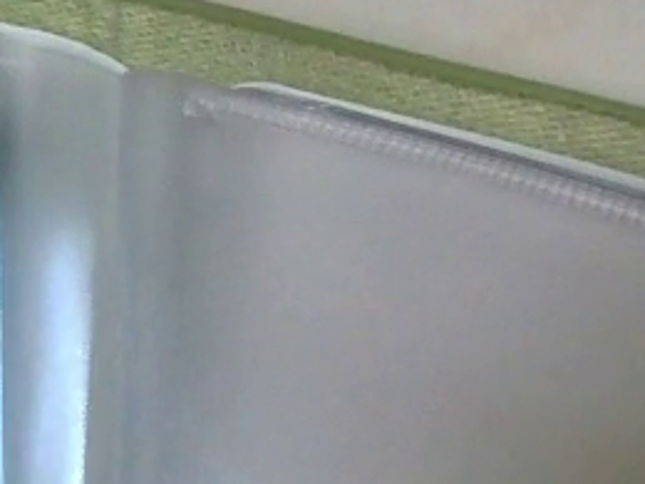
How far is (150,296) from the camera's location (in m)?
0.102

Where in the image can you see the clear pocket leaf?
[499, 400]

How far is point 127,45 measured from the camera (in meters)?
0.104

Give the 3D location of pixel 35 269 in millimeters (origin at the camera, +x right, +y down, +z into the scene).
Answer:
(-28, 3, 103)

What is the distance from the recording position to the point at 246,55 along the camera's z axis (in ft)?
0.310

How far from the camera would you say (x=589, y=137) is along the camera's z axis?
7.8cm

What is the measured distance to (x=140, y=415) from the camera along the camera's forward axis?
10.6cm

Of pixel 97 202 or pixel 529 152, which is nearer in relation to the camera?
pixel 529 152

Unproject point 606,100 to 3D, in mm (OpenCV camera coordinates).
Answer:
(23, -11, 77)

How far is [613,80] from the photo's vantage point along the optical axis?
0.077m

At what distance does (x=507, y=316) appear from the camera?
0.273 feet

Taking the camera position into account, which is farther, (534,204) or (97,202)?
(97,202)

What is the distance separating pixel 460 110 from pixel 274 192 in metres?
0.019

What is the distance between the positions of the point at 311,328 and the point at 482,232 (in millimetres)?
20

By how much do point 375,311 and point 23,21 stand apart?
52mm

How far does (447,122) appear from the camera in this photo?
84 mm

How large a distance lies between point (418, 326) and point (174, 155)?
29mm
